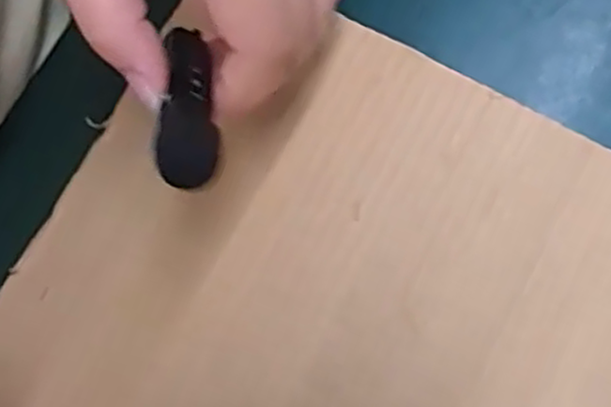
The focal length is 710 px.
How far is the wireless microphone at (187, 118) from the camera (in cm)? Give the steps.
Edge pixels: (187, 29), (187, 190)
True span across the view ≈ 5.3 cm
Apparent span = 190 - 29 = 161 px
Depth = focal length · true span / apparent span = 710 · 5.3 / 161 = 23.4 cm
